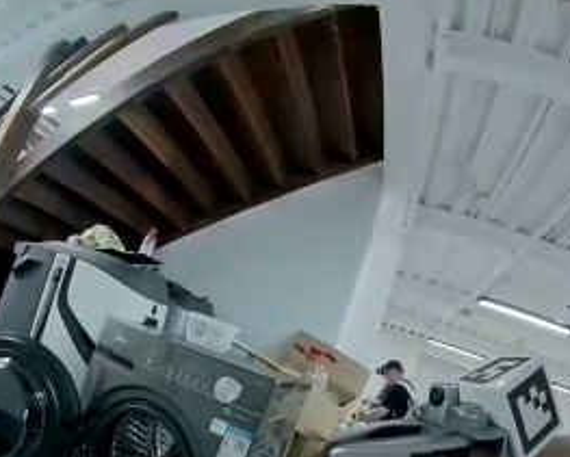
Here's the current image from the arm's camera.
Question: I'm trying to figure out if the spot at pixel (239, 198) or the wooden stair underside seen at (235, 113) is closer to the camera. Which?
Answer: Looking at the spot at pixel (239, 198) and the wooden stair underside seen at (235, 113), the camera sits closer to the wooden stair underside seen at (235, 113).

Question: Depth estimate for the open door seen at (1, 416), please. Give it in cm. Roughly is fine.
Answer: From where the picture was taken, the open door seen at (1, 416) is about 60cm away.

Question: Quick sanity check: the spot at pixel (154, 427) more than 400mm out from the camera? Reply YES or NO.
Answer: YES

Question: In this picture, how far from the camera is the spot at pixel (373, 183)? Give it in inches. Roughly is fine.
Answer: Along the camera's viewing axis, the spot at pixel (373, 183) is 100in out.

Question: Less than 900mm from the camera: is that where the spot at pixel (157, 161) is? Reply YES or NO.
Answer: NO

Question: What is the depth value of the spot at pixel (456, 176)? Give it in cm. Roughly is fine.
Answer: The spot at pixel (456, 176) has a depth from the camera of 251cm.

